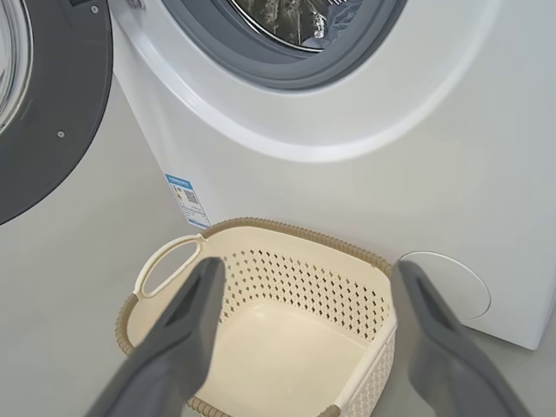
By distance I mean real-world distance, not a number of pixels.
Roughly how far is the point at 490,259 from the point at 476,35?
0.662ft

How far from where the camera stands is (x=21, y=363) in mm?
620

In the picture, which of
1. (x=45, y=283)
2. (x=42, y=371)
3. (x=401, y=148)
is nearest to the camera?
(x=401, y=148)

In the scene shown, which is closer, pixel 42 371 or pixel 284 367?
pixel 284 367

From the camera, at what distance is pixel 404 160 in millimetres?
369

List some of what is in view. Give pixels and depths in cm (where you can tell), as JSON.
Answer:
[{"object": "clothes", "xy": [349, 6]}, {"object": "washing machine", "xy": [475, 107], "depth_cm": 29.9}, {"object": "gasket", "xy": [276, 69], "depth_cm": 41.8}]

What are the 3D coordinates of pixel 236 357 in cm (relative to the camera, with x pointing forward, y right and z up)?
(53.1, -5.1, -18.6)

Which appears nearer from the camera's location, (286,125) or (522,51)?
(522,51)

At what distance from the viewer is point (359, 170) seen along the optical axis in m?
0.409

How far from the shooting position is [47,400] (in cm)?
55.6

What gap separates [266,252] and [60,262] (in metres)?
0.469

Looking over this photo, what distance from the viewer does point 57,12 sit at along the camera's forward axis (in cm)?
43.0

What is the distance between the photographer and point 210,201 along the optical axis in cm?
64.2

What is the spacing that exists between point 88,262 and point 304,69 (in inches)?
22.57

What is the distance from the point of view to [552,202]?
0.307 metres

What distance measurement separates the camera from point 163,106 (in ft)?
1.808

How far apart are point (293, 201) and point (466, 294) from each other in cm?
21.6

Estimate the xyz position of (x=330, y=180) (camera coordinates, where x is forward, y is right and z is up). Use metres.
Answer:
(0.444, 0.056, 0.030)
